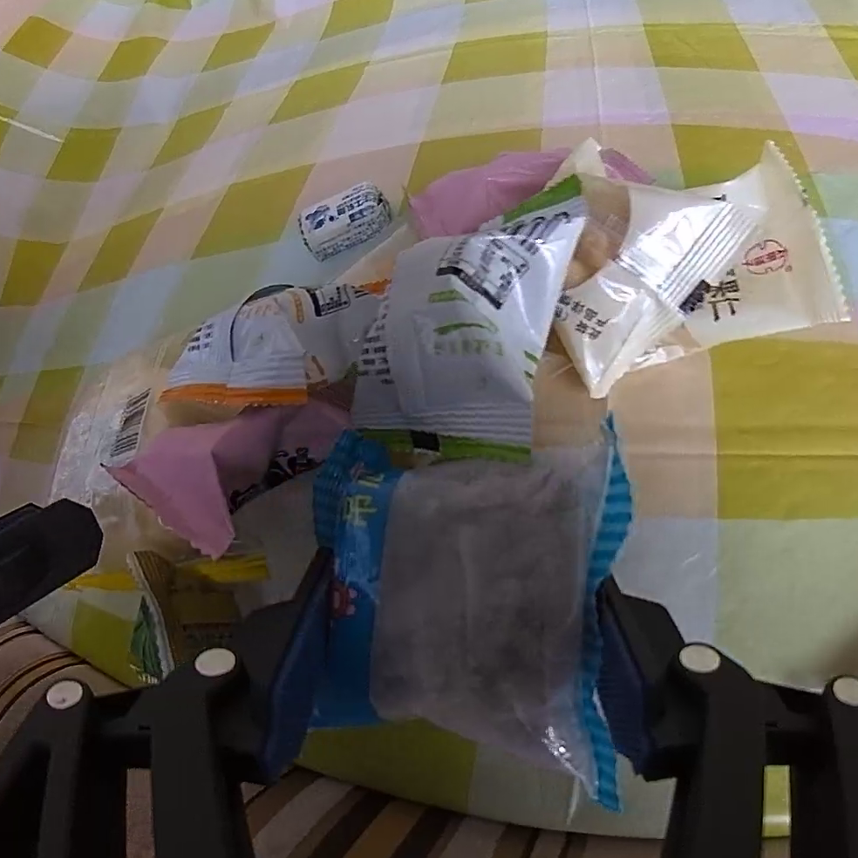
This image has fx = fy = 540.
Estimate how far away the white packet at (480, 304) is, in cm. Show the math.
True span ≈ 3.7 cm
Endpoints: (392, 284), (552, 322)
Span in the image = √((552 - 392)² + (322 - 284)²) = 164 px
Depth = focal length × true span / span in the image = 540 × 3.7 / 164 = 12.2 cm
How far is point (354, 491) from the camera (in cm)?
11.2
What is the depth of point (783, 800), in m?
0.092
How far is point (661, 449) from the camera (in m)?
0.140
